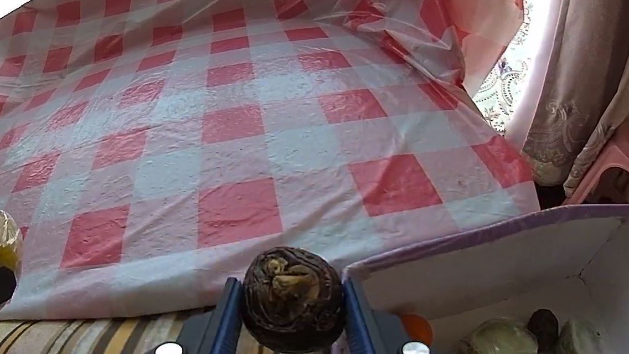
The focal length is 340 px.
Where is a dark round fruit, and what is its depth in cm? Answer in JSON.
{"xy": [294, 303], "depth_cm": 10.7}
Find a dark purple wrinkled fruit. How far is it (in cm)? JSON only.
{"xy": [543, 323], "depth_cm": 23.0}
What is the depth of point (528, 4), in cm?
68.4
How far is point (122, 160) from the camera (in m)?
0.286
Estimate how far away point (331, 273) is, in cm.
11.6
